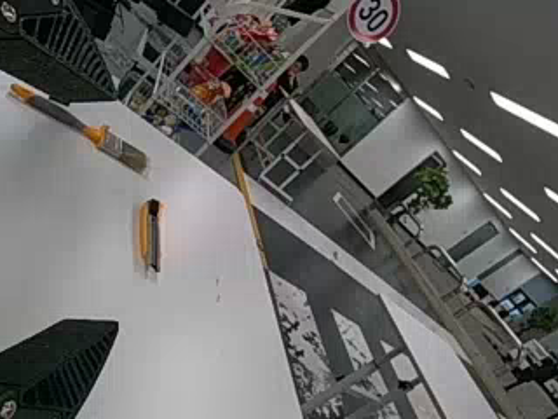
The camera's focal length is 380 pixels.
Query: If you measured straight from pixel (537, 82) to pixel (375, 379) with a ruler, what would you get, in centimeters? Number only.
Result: 344.7
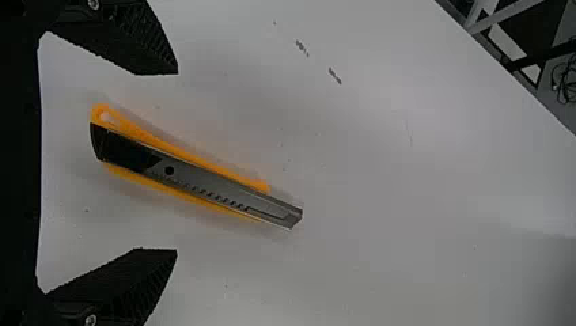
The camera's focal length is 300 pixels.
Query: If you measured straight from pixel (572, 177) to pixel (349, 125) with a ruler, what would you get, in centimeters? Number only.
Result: 32.8
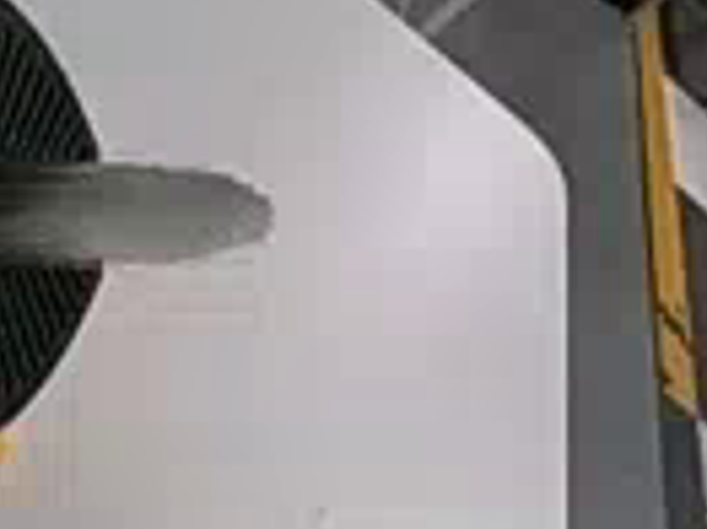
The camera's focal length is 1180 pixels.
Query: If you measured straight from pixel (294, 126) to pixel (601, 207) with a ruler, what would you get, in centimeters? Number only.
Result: 203.9
